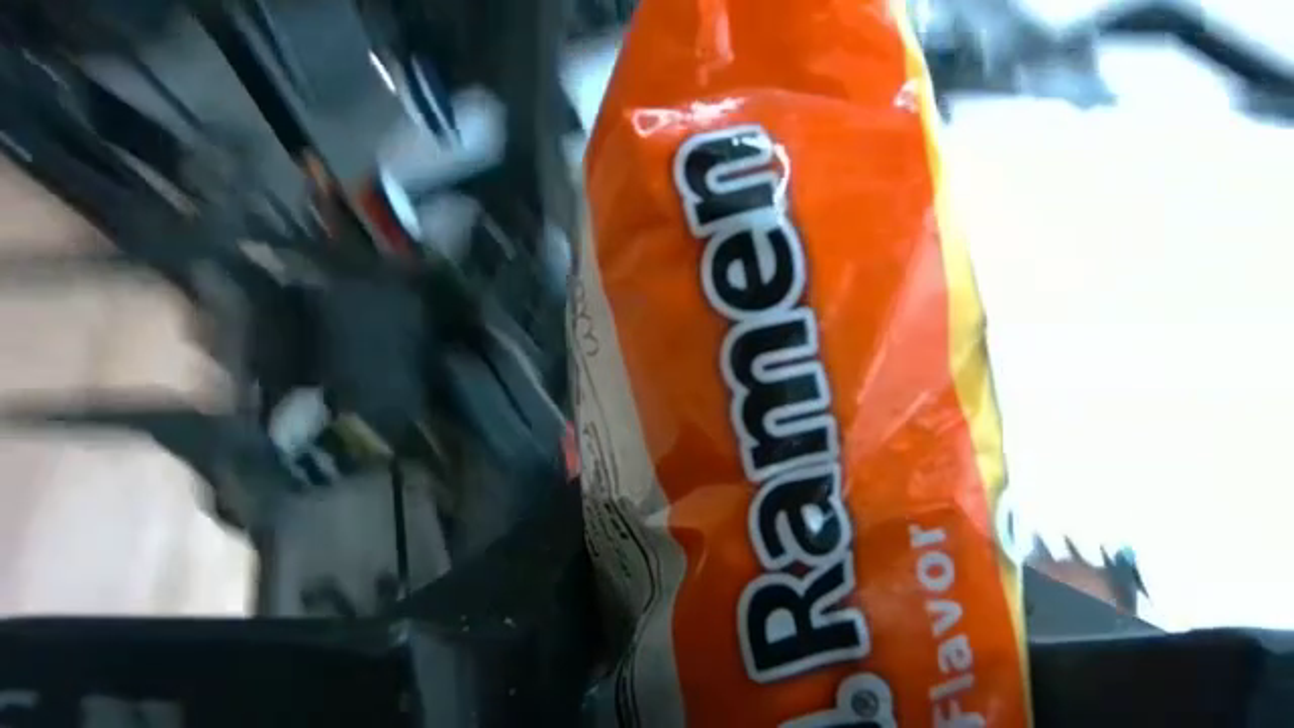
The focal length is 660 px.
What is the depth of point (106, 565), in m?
0.454
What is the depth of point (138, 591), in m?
0.471
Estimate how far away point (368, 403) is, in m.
0.321
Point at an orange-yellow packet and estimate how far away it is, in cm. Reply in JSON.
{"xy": [793, 435], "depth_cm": 6.1}
